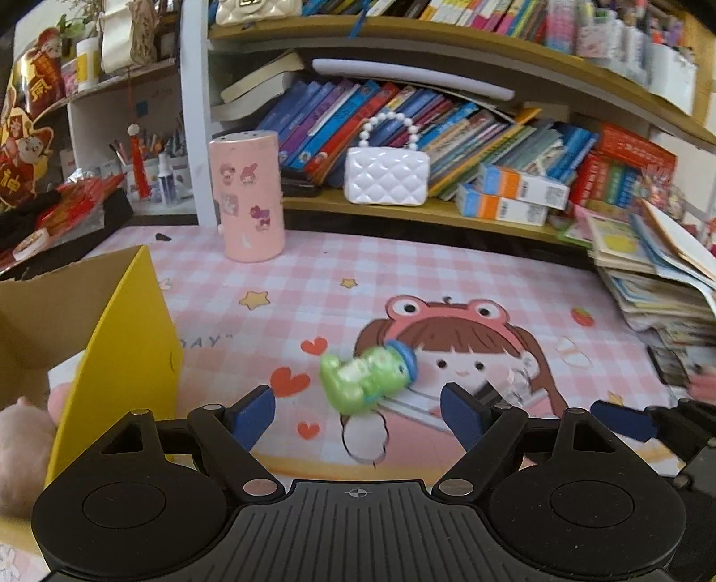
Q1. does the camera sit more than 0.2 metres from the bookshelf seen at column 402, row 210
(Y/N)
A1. Y.

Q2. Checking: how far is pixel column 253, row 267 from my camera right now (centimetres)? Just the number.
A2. 41.0

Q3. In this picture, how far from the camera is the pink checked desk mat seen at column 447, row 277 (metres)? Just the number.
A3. 0.414

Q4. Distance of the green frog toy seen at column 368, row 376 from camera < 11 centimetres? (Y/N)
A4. N.

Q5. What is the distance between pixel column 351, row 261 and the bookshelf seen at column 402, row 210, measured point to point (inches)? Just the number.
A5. 4.9

